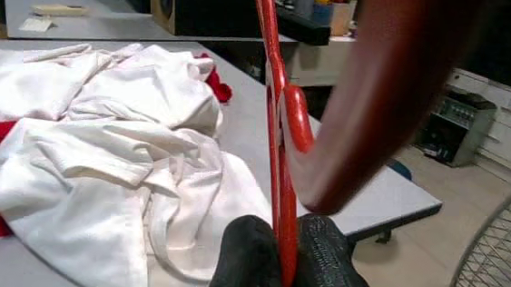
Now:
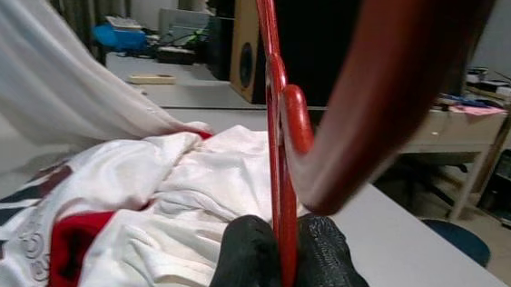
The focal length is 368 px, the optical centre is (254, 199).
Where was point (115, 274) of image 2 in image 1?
[24, 178]
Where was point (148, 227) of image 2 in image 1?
[55, 132]
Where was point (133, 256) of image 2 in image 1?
[42, 159]
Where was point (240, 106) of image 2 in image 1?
[163, 38]
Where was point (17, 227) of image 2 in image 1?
out of view
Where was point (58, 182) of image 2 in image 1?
out of view
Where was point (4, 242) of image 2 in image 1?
out of view
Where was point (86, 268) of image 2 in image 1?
out of view
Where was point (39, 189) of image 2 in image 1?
out of view
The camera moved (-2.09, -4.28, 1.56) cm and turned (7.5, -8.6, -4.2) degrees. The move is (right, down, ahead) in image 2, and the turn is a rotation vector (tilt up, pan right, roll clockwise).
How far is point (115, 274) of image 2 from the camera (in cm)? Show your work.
Same point in image 1: (24, 178)
Lens distortion: small
Without the rotation = (24, 178) rotated by (-7.5, 8.6, 4.2) degrees = (95, 212)
Shift in y = 212 − 274 = -62 px
Pixels from centre = 212 − 199 = 13 px
Depth = (focal length × move down − pixels from centre × move ahead) / shift = (368 × (-4.28) − 13 × 1.56) / (-62) = (-1575.04 − 20.28) / (-62) = -1595.32 / (-62) = 25.7 cm
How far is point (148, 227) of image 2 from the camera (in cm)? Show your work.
Same point in image 1: (55, 132)
Lens distortion: small
Without the rotation = (55, 132) rotated by (-7.5, 8.6, 4.2) degrees = (127, 172)
Shift in y = 172 − 227 = -55 px
Pixels from centre = 172 − 199 = -27 px
Depth = (focal length × move down − pixels from centre × move ahead) / shift = (368 × (-4.28) − (-27) × 1.56) / (-55) = (-1575.04 − (-42.12)) / (-55) = -1532.92 / (-55) = 27.9 cm
